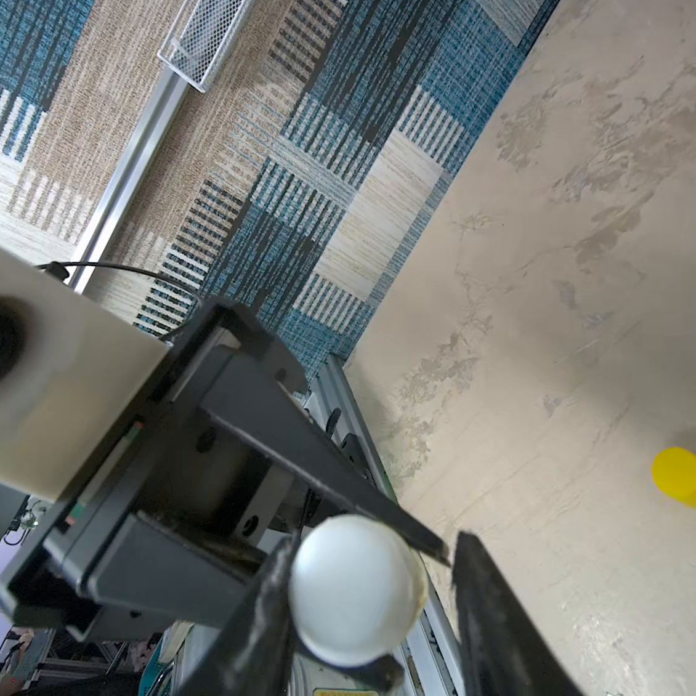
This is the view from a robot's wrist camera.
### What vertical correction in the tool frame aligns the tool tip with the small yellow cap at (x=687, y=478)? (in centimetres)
Go 7.7 cm down.

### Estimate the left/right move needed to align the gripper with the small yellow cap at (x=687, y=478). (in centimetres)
Roughly 16.2 cm right.

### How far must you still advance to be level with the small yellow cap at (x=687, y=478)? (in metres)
About 0.095 m.

